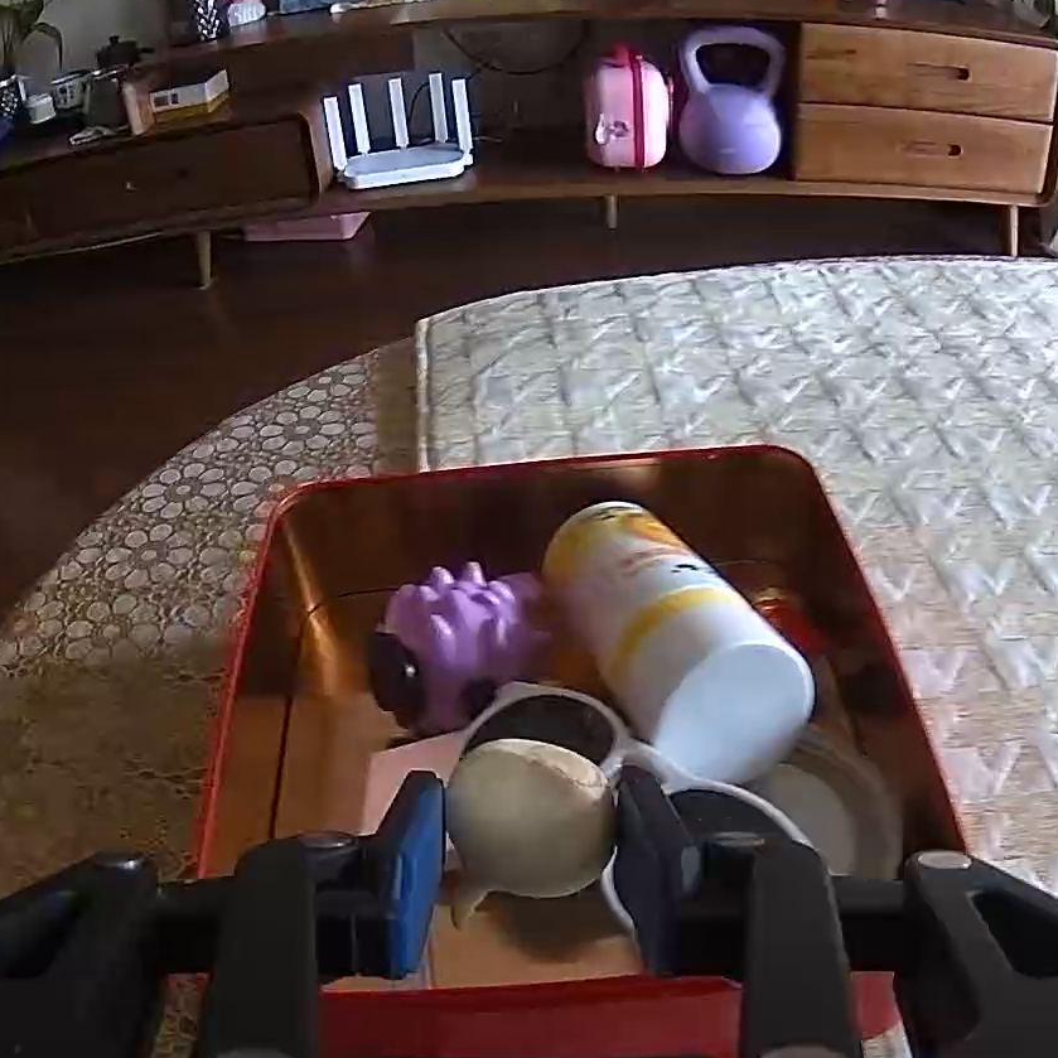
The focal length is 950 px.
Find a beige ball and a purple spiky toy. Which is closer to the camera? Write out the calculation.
Beige ball: pixel (529, 807), depth ≈ 14.6 cm
Purple spiky toy: pixel (459, 636), depth ≈ 27.3 cm
Depths: 14.6 < 27.3
Closer to the camera: beige ball
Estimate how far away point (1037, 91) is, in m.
1.341
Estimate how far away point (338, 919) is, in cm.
9.5
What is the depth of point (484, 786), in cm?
14.9
